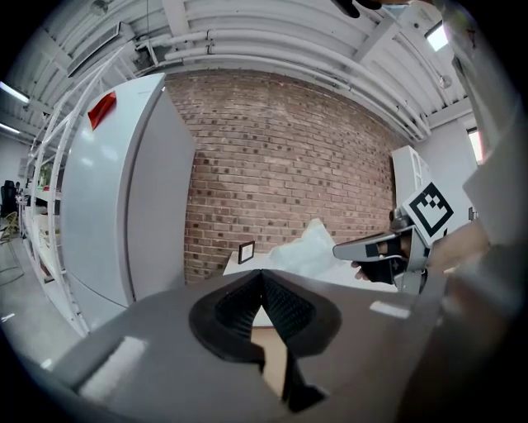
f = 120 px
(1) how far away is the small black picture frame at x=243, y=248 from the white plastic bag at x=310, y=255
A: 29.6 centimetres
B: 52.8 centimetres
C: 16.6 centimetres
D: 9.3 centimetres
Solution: B
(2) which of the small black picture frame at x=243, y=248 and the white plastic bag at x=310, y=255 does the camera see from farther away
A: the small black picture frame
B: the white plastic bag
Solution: A
